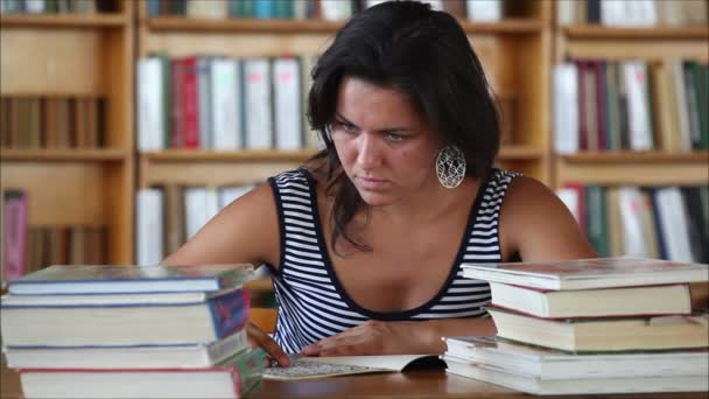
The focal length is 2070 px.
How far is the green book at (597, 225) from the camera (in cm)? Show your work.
Edge pixels: (594, 185), (598, 255)
Physical size ≈ 22.3 cm
Size in pixels = √((598 − 594)² + (255 − 185)²) = 70 px
Depth = focal length × physical size ÷ size in pixels = 2070 × 22.3 ÷ 70 = 659.4 cm
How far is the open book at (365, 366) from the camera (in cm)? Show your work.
Edge pixels: (263, 370), (444, 362)
Physical size ≈ 22.1 cm
Size in pixels = √((444 − 263)² + (370 − 362)²) = 181 px
Depth = focal length × physical size ÷ size in pixels = 2070 × 22.1 ÷ 181 = 252.7 cm
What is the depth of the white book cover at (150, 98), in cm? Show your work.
Edge pixels: (150, 57), (153, 150)
Physical size ≈ 28.2 cm
Size in pixels = √((153 − 150)² + (150 − 57)²) = 93 px
Depth = focal length × physical size ÷ size in pixels = 2070 × 28.2 ÷ 93 = 627.7 cm
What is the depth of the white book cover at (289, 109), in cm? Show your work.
Edge pixels: (286, 57), (289, 150)
Physical size ≈ 28.5 cm
Size in pixels = √((289 − 286)² + (150 − 57)²) = 93 px
Depth = focal length × physical size ÷ size in pixels = 2070 × 28.5 ÷ 93 = 634.4 cm
